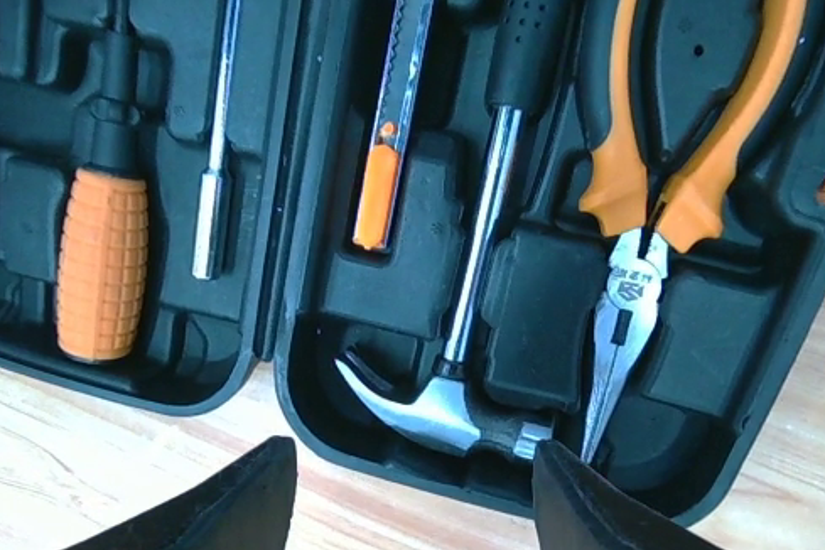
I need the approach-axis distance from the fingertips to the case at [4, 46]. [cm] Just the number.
12.8
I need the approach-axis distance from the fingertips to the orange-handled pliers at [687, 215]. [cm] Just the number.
6.7
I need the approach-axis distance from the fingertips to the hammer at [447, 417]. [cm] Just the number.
4.2
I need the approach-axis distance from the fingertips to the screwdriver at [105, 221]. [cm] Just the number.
8.9
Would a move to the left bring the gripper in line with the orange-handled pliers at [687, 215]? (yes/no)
no
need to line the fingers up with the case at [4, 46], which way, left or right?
left
